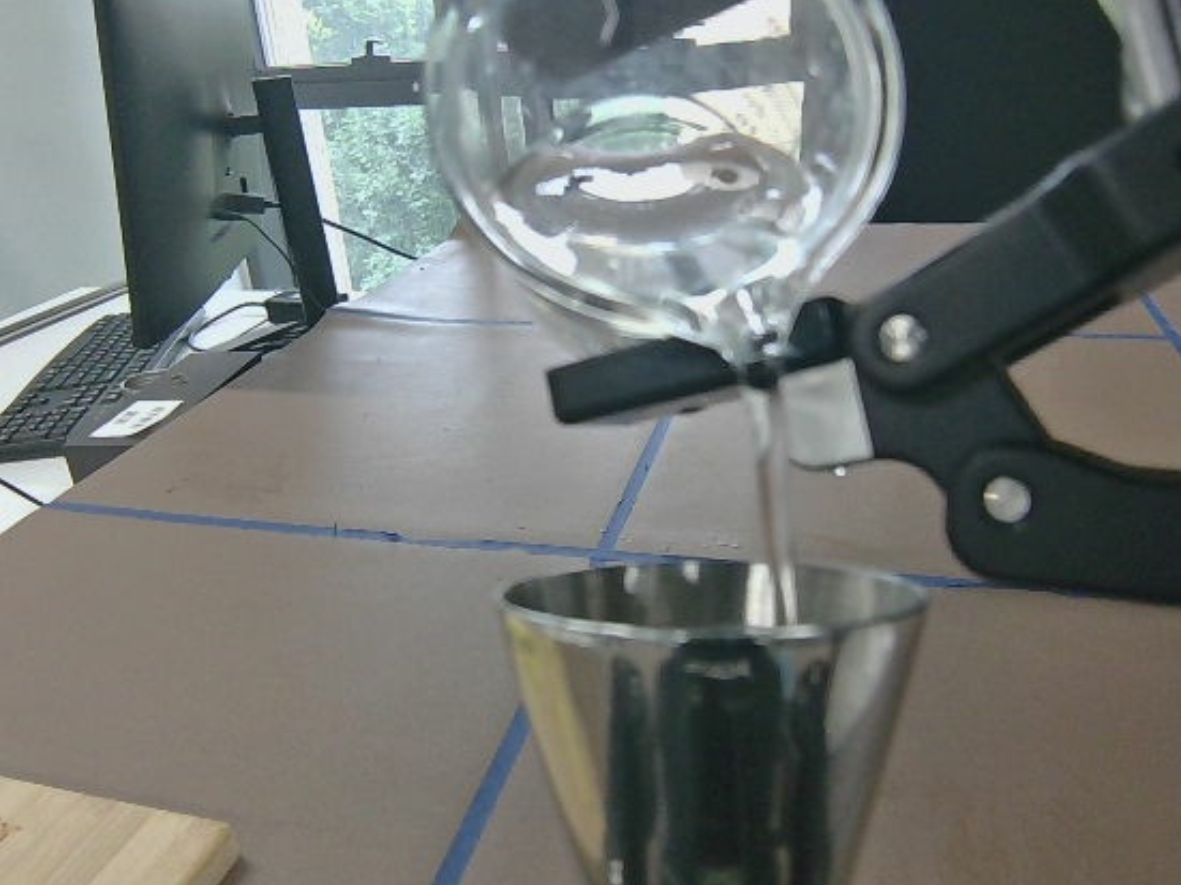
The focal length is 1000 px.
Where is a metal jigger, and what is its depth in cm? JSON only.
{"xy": [716, 751], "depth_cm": 18.0}
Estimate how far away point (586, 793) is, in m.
0.199
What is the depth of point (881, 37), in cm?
18.3
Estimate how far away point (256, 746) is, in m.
0.460
